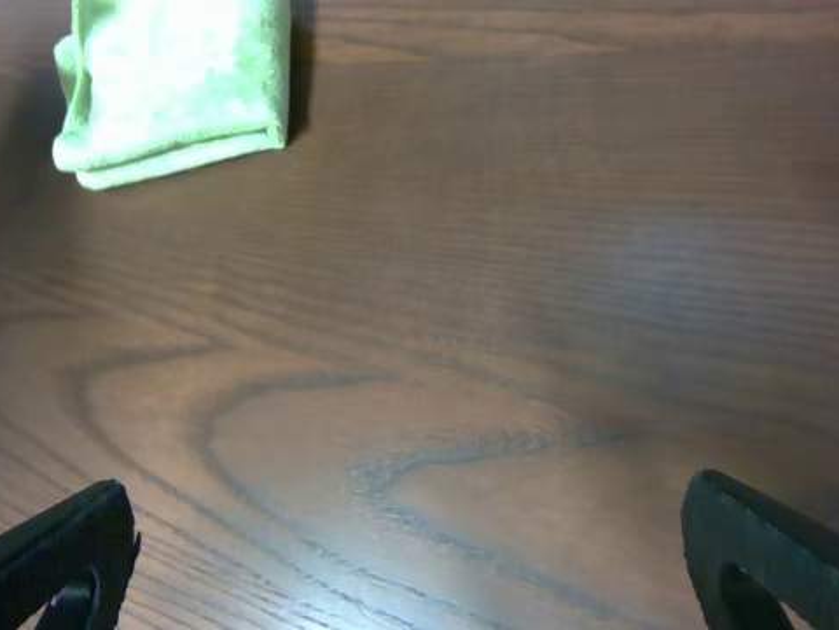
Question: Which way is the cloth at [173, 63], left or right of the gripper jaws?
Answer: Pretty sure it's left.

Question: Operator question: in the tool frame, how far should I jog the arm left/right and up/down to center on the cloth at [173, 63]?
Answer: Shift 5.1 inches left and 2.6 inches up.

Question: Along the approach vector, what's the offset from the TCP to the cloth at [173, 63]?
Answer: 11.0 inches along the approach axis.

